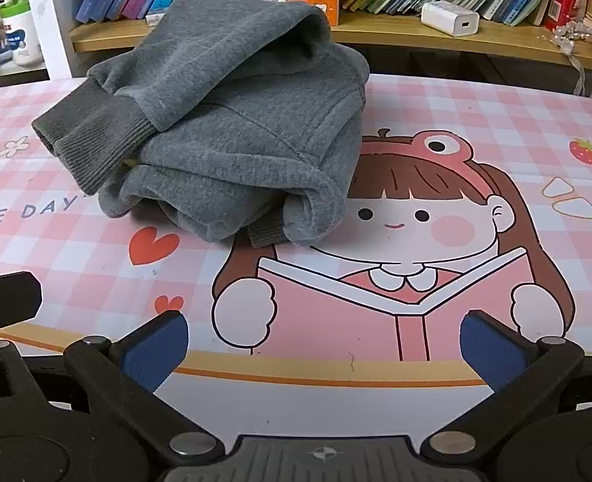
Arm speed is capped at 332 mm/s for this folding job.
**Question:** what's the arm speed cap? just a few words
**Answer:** 332 mm/s

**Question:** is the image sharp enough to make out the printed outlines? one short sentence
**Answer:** Yes, the printed outlines are clear and in focus.

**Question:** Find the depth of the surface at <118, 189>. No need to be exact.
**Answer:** roughly 9 in

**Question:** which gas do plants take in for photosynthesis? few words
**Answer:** Carbon dioxide

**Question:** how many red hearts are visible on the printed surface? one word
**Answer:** Two

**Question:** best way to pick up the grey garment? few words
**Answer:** Pinch a thick fold, lift slowly

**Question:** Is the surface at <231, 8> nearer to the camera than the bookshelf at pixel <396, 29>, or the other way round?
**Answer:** the surface at <231, 8>

